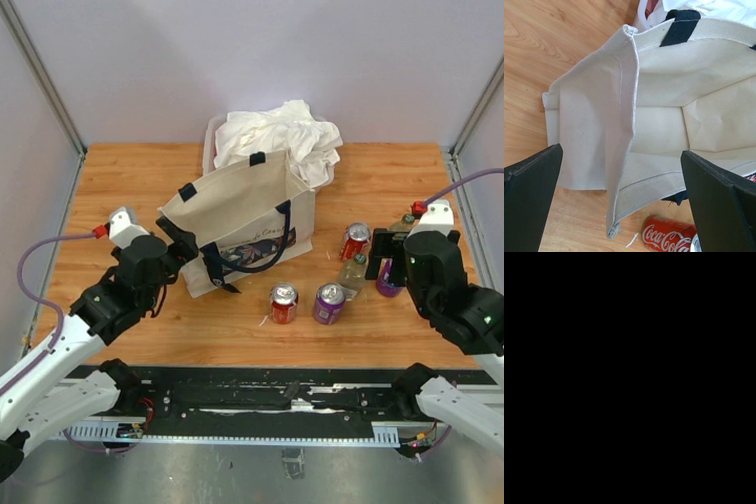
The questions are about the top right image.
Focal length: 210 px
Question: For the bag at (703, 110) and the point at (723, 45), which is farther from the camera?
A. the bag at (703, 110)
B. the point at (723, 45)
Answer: A

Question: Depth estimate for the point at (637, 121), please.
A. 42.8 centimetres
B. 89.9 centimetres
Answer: A

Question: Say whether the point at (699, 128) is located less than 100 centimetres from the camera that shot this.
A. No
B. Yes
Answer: B

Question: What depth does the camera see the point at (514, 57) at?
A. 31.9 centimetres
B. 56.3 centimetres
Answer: A

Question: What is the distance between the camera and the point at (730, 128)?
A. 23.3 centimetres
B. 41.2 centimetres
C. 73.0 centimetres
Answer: B

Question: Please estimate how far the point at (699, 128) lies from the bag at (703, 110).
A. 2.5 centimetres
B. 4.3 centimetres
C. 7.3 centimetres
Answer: B

